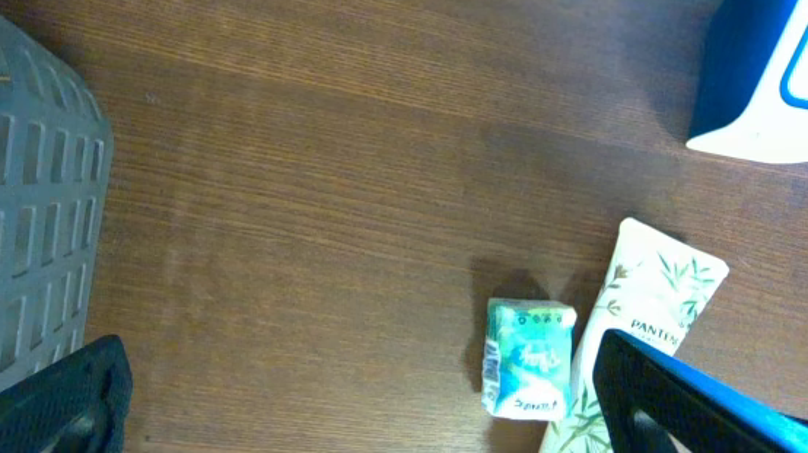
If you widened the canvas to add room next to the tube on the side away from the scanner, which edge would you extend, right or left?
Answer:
Left.
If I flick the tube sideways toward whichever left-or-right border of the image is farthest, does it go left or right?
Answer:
Left.
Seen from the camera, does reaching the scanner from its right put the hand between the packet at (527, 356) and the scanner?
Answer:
No.
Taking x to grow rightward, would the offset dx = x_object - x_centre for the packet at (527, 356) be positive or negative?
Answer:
Positive.
